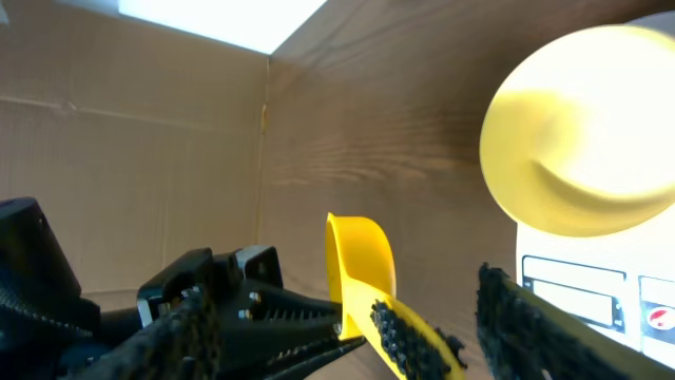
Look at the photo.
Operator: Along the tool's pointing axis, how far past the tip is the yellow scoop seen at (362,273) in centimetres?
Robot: 5.8 centimeters
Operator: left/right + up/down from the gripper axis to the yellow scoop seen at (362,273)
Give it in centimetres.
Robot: 1.3 centimeters right / 3.2 centimeters down
